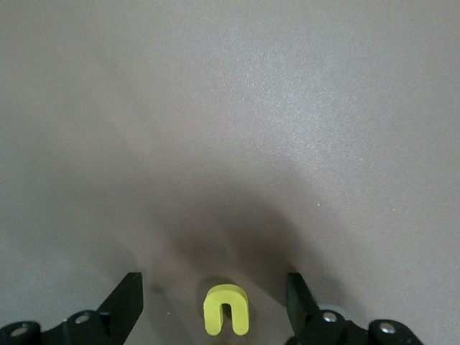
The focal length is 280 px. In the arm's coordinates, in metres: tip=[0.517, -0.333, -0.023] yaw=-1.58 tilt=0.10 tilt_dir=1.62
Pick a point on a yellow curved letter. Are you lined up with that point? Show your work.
Yellow curved letter: pixel (226, 294)
Where the gripper would land: (214, 280)
Error right in the image ≈ 0.009 m
Error up in the image ≈ 0.002 m
Image right, in the arm's axes = (cos(yaw), sin(yaw)) = (cos(-1.58), sin(-1.58)) = (-0.009, -1.000)
Image up, in the arm's axes = (-sin(yaw), cos(yaw)) = (1.000, -0.009)
Move = error right × image right + error up × image up = 0.009 × (-0.009, -1.000) + 0.002 × (1.000, -0.009) = (0.002, -0.009) m
Target = tip + move = (0.517, -0.333) + (0.002, -0.009) = (0.519, -0.342) m
Distance to move = √(0.002² + (-0.009)²) = 0.009 m
Lined up (within 0.02 m)? 0.009 < 0.02, so yes
